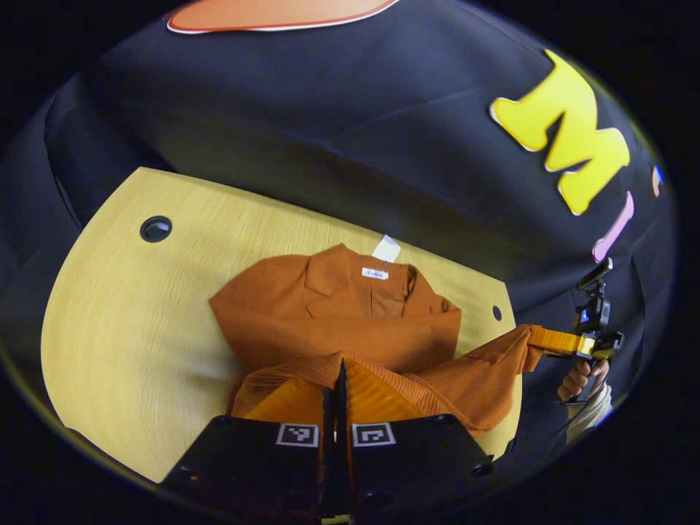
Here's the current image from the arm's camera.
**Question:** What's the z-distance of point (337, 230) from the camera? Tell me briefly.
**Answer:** The depth of point (337, 230) is 40.0 cm.

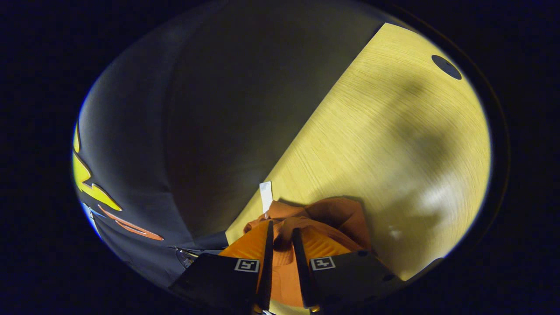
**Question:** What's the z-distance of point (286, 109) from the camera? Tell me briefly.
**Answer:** The depth of point (286, 109) is 19.8 cm.

